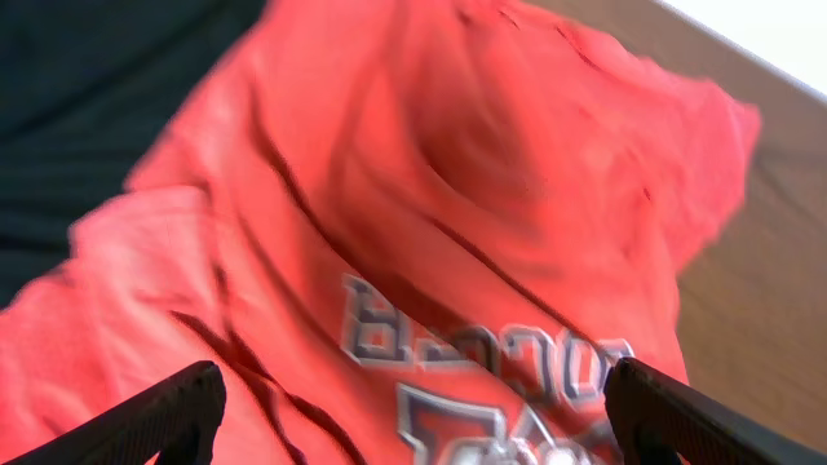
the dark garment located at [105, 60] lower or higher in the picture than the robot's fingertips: Higher.
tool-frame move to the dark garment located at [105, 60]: Left: 7.6 in, then up: 2.2 in, then forward: 8.2 in.
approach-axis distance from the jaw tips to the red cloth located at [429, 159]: 7.9 in.
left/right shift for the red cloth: Right: 0.3 in.
